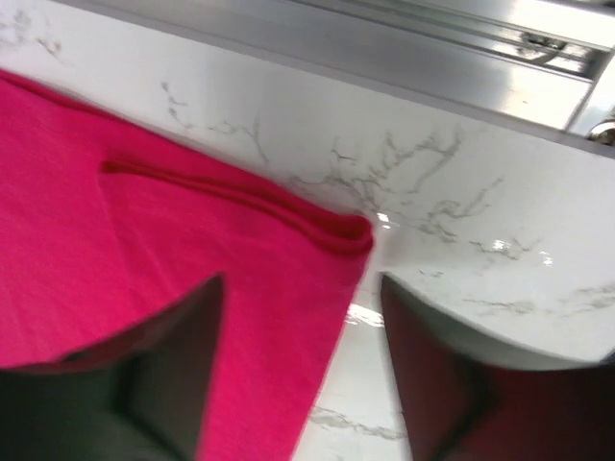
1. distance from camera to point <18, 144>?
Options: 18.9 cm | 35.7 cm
18.9 cm
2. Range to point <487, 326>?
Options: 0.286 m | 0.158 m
0.158 m
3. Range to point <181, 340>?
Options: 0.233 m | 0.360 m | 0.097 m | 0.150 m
0.097 m
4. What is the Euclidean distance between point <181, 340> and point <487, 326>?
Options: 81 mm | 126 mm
126 mm
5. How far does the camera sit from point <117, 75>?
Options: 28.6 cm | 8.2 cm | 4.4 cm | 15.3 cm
15.3 cm
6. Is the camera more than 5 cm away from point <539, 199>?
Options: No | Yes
Yes
